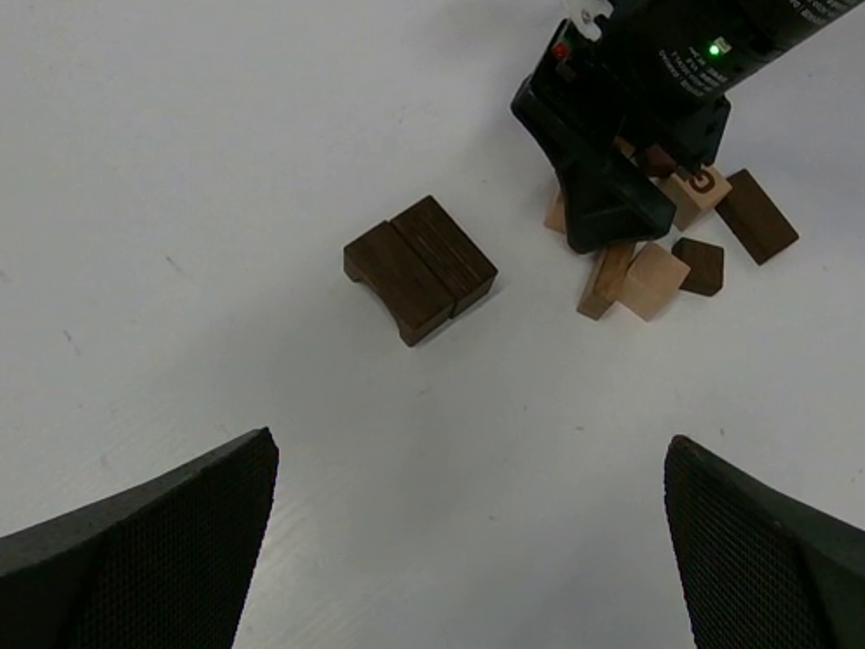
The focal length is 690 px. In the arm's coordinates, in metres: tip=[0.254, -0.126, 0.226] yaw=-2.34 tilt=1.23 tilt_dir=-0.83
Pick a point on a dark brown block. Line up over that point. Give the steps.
Dark brown block: pixel (422, 266)
Where the gripper would land: (408, 538)
Offset right in the image: about -0.002 m
Offset up in the image: about 0.140 m
Image right, in the arm's axes = (cos(yaw), sin(yaw)) = (cos(-2.34), sin(-2.34)) = (-0.696, -0.718)
Image up, in the arm's axes = (-sin(yaw), cos(yaw)) = (0.718, -0.696)
Move = offset right * image right + offset up * image up = -0.002 * (-0.696, -0.718) + 0.140 * (0.718, -0.696) = (0.102, -0.096) m
New position = tip + move = (0.254, -0.126) + (0.102, -0.096) = (0.356, -0.222) m
Distance to move = sqrt(0.102^2 + (-0.096)^2) = 0.140 m
Lined up already (within 0.02 m)? 0.140 >= 0.02, so no
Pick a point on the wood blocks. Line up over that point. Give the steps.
Wood blocks: pixel (653, 278)
Where the gripper would land: (408, 538)
Offset right in the image: about 0.132 m
Offset up in the image: about 0.148 m
Image right, in the arm's axes = (cos(yaw), sin(yaw)) = (cos(-2.34), sin(-2.34)) = (-0.696, -0.718)
Image up, in the arm's axes = (-sin(yaw), cos(yaw)) = (0.718, -0.696)
Move = offset right * image right + offset up * image up = 0.132 * (-0.696, -0.718) + 0.148 * (0.718, -0.696) = (0.014, -0.198) m
New position = tip + move = (0.254, -0.126) + (0.014, -0.198) = (0.268, -0.324) m
Distance to move = sqrt(0.014^2 + (-0.198)^2) = 0.198 m
Lined up already (within 0.02 m)? 0.198 >= 0.02, so no
